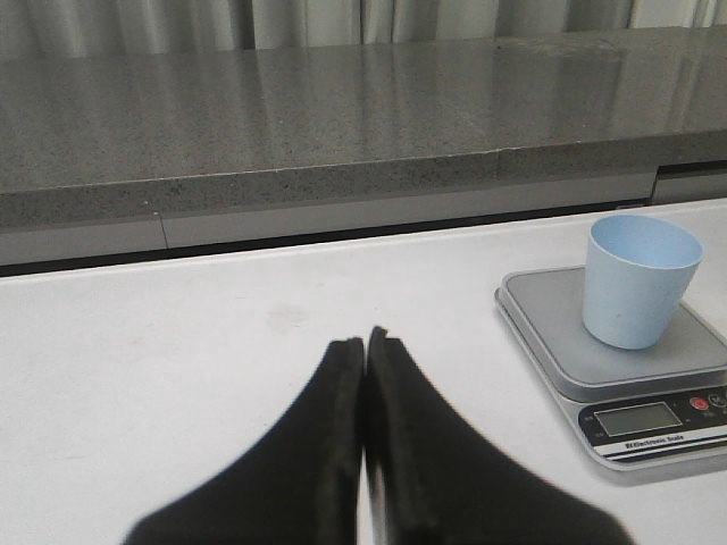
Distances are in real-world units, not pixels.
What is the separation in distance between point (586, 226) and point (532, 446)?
0.351 metres

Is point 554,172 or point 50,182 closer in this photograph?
point 50,182

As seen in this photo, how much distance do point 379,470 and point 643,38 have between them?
127.4 cm

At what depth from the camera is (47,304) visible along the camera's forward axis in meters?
0.545

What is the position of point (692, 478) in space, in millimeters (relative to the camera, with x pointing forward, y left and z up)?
(367, -215, -151)

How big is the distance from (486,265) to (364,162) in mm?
170

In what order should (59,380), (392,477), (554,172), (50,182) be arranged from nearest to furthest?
1. (392,477)
2. (59,380)
3. (50,182)
4. (554,172)

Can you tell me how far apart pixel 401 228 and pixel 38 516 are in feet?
1.439

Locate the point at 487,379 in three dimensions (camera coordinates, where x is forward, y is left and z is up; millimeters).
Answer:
(449, -99, -106)

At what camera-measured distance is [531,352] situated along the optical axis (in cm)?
45.1

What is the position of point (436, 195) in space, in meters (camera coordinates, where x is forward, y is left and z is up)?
(0.641, -0.083, 0.059)

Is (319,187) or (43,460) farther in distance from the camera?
(319,187)

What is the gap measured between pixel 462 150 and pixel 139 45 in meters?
0.778

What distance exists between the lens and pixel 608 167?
65.5cm

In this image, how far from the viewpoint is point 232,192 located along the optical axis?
0.584 metres

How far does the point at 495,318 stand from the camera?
51.5 centimetres

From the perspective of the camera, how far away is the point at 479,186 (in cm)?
64.6

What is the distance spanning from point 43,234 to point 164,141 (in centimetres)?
16.6

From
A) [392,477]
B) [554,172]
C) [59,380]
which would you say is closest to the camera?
[392,477]

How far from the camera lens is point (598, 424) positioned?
386 millimetres

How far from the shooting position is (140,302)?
54.6cm

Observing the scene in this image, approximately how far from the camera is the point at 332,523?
62mm
